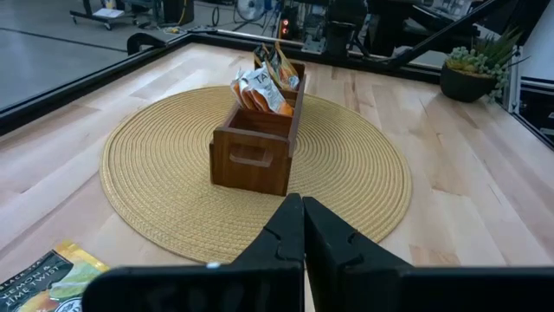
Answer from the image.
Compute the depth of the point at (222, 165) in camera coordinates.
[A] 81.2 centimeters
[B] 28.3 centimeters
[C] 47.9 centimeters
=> [B]
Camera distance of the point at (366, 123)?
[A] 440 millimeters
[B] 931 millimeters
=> [A]
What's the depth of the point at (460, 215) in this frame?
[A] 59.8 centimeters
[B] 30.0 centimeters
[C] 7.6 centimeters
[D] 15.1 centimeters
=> [B]
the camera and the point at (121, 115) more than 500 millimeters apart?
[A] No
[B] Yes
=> [A]
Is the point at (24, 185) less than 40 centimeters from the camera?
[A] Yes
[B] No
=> [A]
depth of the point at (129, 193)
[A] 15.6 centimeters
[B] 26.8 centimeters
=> [B]
